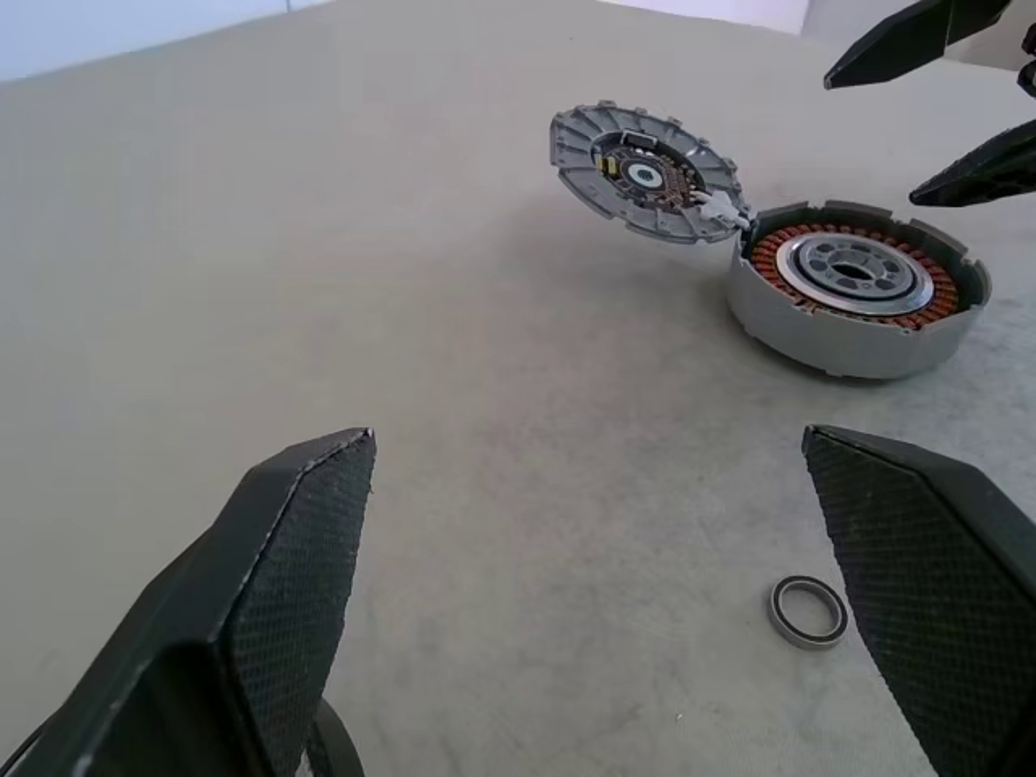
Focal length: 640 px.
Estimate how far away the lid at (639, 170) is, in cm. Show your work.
True size: about 8.6 cm
Endpoints: (550, 142), (746, 204)
Apparent size = sqrt((746 - 550)^2 + (204 - 142)^2) = 206 px
Distance from the camera = focal length * true size / apparent size = 640 * 8.6 / 206 = 26.7 cm
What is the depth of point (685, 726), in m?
0.142
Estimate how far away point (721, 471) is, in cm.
19.4
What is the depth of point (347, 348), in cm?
23.7
